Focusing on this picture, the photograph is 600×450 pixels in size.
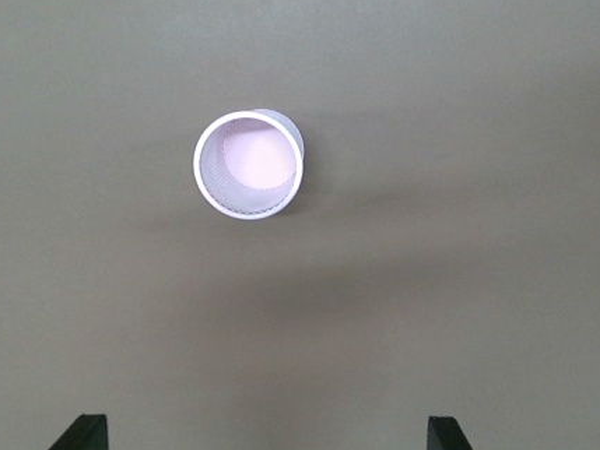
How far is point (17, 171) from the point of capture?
0.555 m

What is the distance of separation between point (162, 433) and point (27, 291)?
0.223m

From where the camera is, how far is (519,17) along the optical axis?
19.46 inches

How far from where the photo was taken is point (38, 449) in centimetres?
64.3

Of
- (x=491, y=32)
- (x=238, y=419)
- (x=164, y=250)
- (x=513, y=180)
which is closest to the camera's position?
(x=491, y=32)

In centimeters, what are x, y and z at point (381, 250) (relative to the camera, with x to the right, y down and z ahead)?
(8.4, 2.7, 55.9)

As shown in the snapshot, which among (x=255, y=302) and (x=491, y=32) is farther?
(x=255, y=302)

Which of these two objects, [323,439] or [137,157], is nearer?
[137,157]

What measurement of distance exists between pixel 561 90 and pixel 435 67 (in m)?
0.122

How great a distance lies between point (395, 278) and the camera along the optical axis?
56.6cm

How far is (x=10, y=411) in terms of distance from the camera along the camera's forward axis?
63.1 cm

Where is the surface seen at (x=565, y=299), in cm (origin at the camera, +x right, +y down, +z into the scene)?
(27.8, 7.8, 56.2)

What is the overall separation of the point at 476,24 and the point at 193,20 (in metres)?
0.263

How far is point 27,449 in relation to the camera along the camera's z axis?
64.4cm

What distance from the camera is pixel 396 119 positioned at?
1.718 ft

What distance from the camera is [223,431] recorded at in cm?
62.4

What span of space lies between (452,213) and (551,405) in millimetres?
252

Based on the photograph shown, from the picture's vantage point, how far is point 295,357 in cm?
59.5

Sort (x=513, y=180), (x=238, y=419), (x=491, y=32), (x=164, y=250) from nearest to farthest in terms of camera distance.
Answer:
(x=491, y=32), (x=513, y=180), (x=164, y=250), (x=238, y=419)

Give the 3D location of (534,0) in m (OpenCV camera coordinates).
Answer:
(0.215, -0.205, 0.490)

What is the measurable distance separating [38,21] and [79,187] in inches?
6.44

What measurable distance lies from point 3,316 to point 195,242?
0.237 meters
